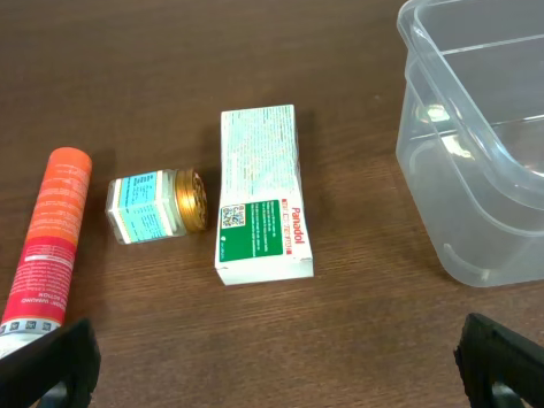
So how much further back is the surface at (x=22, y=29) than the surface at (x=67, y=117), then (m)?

Around 0.100 metres

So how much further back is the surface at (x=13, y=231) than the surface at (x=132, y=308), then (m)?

Around 0.043 metres

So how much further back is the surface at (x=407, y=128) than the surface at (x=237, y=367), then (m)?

Around 0.036 metres

